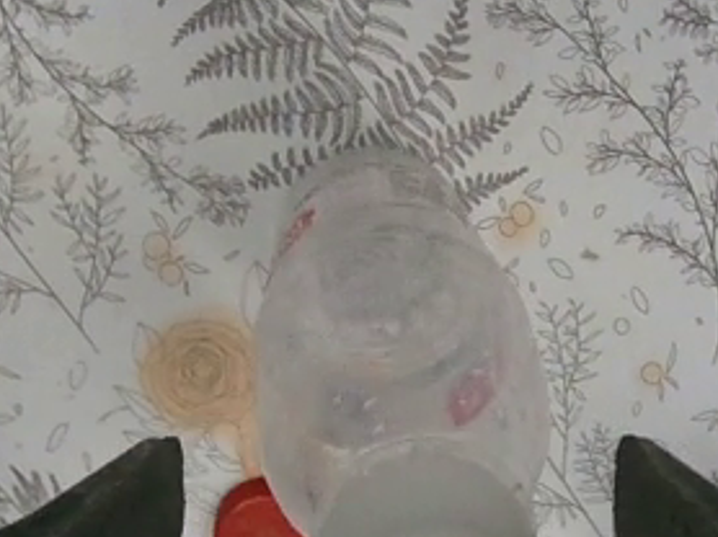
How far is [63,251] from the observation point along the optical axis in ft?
1.140

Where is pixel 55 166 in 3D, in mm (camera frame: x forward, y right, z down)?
(341, -100, -33)

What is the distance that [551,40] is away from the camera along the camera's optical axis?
339 millimetres

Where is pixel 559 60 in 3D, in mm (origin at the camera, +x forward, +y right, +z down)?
(341, 67, -69)

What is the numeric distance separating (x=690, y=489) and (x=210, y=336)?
25.7 centimetres

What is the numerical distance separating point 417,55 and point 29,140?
0.425 feet

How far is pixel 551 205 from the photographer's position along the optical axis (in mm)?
352

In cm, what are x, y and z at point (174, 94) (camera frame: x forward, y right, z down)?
(33.7, -6.0, -5.6)

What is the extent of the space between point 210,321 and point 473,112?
11.5 centimetres

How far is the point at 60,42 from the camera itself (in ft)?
1.089

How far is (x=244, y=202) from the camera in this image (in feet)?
1.136

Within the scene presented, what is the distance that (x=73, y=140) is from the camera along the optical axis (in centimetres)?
33.9

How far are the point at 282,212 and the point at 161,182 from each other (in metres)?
0.041

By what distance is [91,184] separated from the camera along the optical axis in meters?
0.343

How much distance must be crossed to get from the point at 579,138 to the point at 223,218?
0.124 meters

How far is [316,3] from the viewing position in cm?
33.3

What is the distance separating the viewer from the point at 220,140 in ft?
1.120

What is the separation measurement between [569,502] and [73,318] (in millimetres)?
193
